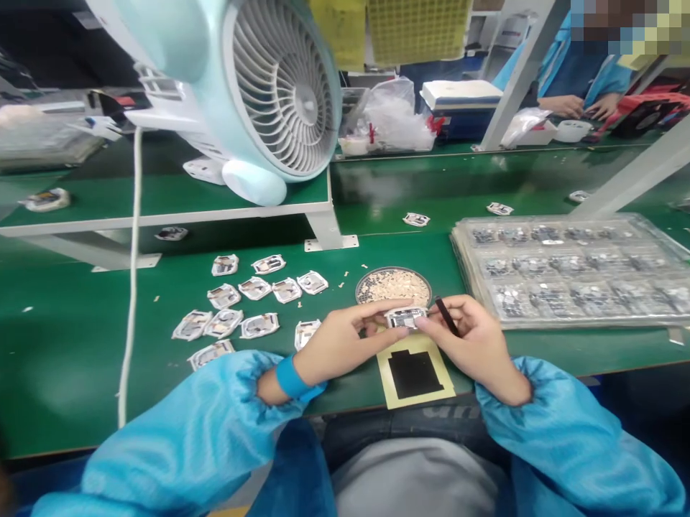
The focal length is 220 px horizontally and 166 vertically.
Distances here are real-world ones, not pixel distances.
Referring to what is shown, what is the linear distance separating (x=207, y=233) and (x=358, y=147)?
0.489 m

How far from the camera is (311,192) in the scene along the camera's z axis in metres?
0.319

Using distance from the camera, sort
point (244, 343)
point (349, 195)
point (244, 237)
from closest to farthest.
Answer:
1. point (244, 343)
2. point (244, 237)
3. point (349, 195)

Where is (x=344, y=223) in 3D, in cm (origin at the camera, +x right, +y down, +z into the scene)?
(0.4, -17.5, 84.6)

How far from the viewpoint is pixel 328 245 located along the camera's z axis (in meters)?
0.409

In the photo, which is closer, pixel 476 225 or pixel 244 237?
pixel 476 225

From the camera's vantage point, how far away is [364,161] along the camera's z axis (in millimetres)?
671

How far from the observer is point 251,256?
46.1 centimetres

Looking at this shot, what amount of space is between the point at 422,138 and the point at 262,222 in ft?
1.786

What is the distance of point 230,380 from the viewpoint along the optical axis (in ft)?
0.747

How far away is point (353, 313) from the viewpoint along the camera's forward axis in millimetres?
248

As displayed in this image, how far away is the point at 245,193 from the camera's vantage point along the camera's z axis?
0.853 ft

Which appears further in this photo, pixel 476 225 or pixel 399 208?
pixel 399 208

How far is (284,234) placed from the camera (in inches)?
20.55

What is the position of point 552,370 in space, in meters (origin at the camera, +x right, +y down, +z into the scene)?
(0.222, 0.161, 0.207)

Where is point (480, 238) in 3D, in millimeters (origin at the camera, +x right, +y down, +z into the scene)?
(228, -45, 342)

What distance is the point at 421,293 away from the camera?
1.096 feet

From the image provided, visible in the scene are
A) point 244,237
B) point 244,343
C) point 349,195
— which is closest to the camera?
point 244,343

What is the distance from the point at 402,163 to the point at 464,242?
1.640 feet

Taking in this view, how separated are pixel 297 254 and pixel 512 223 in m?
0.402

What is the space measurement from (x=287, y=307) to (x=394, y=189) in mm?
615

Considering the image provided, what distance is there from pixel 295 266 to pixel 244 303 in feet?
0.362
